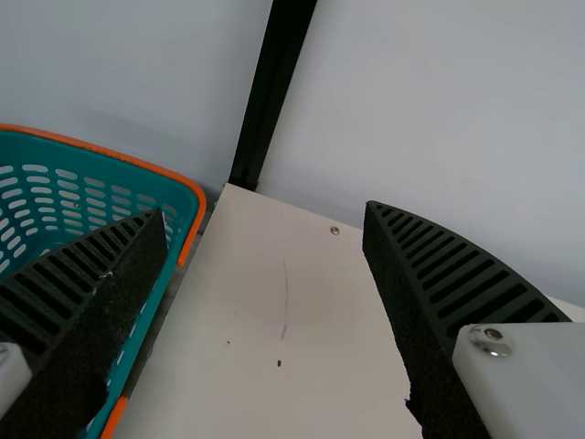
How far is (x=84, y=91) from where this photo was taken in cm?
53.1

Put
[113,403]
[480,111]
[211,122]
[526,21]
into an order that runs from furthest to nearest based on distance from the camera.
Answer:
1. [211,122]
2. [480,111]
3. [526,21]
4. [113,403]

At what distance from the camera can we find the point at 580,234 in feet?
1.852

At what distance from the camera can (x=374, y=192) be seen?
58.3cm

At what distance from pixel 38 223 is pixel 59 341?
538 mm

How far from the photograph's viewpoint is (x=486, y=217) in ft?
1.893

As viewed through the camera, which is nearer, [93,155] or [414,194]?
[93,155]

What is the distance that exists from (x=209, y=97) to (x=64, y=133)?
0.284 m

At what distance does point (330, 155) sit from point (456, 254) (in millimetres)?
470

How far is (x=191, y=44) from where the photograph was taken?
45.2 cm

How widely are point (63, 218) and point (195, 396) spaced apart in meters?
0.332

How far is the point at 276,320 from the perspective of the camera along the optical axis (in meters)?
0.433

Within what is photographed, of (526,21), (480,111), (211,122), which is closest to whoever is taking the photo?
(526,21)

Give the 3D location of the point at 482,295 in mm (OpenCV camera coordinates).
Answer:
(42, 18, 78)

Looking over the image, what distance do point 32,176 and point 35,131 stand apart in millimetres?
70

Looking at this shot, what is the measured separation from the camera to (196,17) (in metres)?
0.427

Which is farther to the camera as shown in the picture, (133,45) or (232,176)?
(232,176)

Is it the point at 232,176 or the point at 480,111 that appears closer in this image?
the point at 480,111

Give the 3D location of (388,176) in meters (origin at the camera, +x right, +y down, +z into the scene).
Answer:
(0.149, -0.059, 0.555)

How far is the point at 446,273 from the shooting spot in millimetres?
87

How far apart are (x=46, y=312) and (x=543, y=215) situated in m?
0.653

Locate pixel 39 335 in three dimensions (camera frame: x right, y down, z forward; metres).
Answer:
(-0.054, 0.026, 0.075)

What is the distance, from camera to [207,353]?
386 mm
